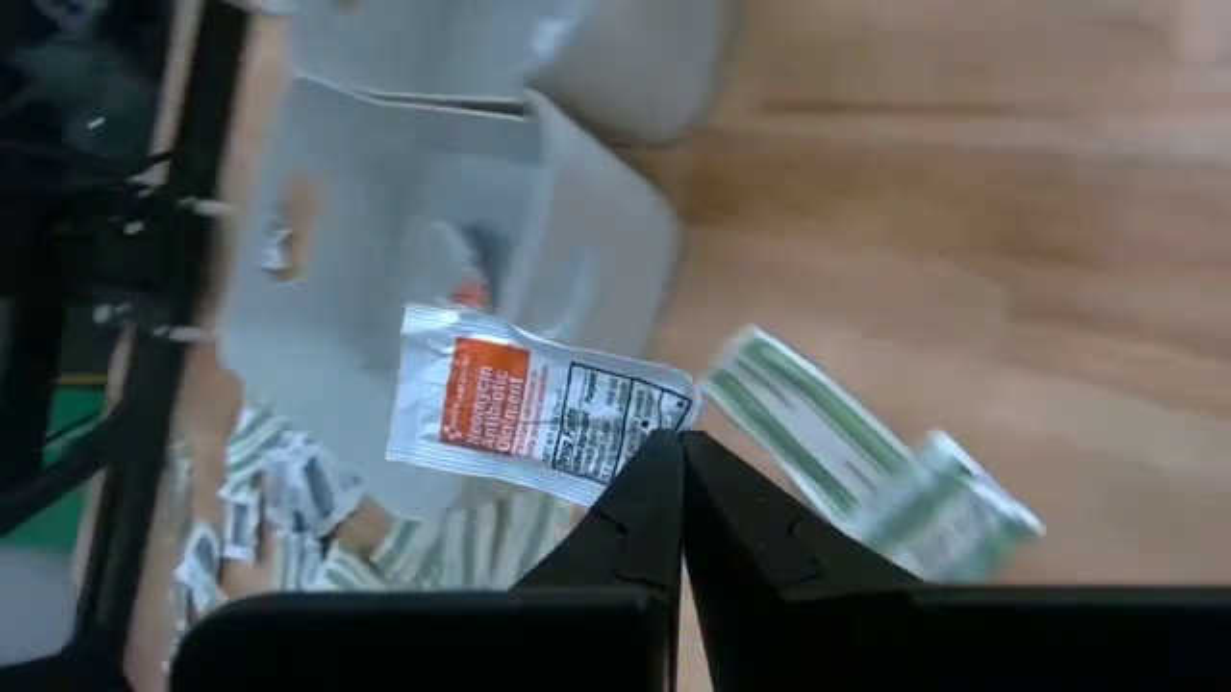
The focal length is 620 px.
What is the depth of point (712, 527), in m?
0.078
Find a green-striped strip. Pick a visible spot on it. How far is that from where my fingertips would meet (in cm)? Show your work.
Where the fingertips would meet: at (688, 453), depth ≈ 10.9 cm
Green-striped strip: at (741, 400), depth ≈ 22.0 cm
Ahead = object depth - fingertip depth = 22.0 - 10.9 = 11.1 cm
Right of the fingertips ≈ 2.9 cm
Down from the fingertips ≈ 0.0 cm
Straight-line distance = sqrt(ahead^2 + right^2 + down^2) = sqrt(11.1^2 + 2.9^2 + 0.0^2) = 11.5 cm
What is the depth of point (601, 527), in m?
0.069
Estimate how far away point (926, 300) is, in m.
0.188
